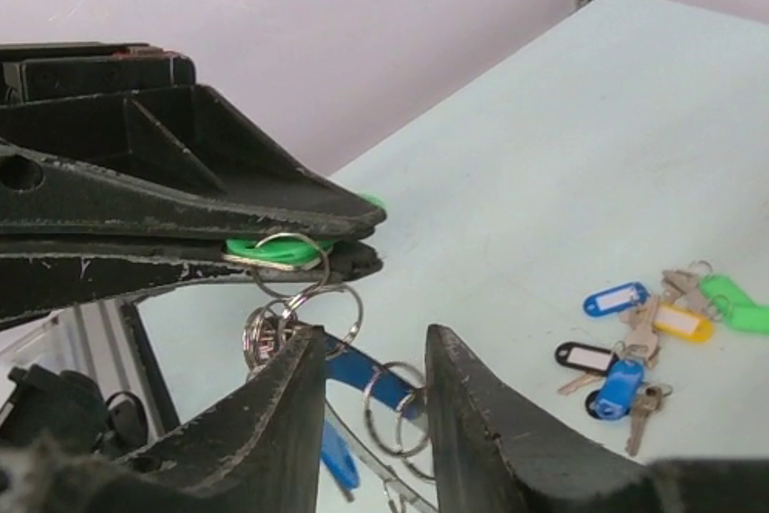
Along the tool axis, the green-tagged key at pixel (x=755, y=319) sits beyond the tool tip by 18cm.
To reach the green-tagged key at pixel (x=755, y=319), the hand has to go right.
